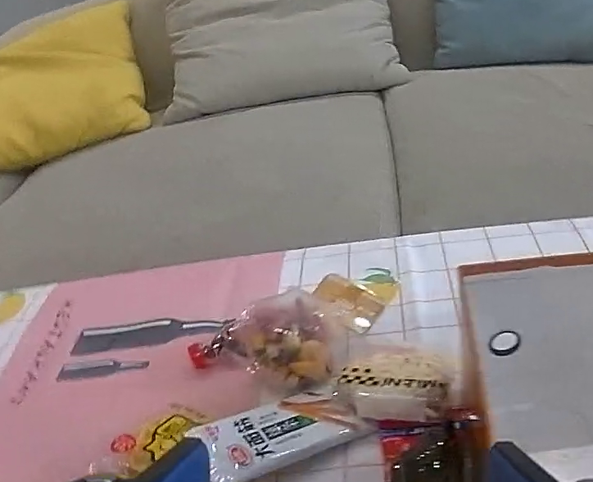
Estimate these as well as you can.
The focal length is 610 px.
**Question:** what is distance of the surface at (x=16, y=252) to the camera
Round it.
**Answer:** Its depth is about 82 cm.

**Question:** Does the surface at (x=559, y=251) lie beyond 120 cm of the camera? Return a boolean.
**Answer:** False

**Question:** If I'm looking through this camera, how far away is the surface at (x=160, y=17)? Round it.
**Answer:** The surface at (x=160, y=17) sits about 123 cm away.

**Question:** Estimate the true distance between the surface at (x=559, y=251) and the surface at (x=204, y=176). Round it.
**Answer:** About 50 cm, straight-line.

